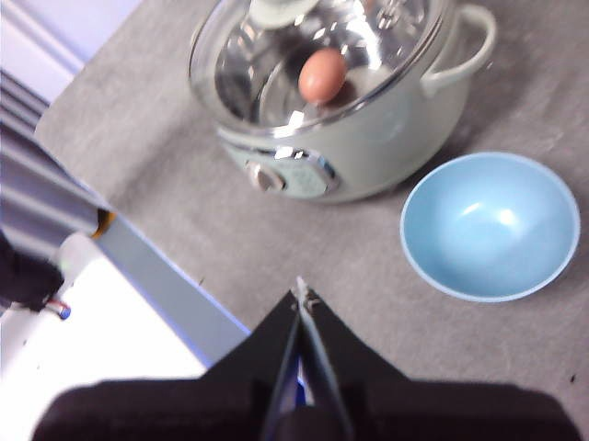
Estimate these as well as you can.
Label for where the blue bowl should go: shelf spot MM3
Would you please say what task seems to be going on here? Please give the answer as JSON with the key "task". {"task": "moving an egg between the pot and the bowl"}
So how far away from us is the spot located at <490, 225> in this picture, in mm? Roughly 350 mm
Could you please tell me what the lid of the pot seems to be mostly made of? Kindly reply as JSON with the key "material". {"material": "clear glass"}
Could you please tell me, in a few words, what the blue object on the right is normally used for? Holding food or liquids
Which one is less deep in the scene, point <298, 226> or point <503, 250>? Point <503, 250>
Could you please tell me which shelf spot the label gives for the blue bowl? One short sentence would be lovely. The label gives shelf spot MM3 for the blue bowl.
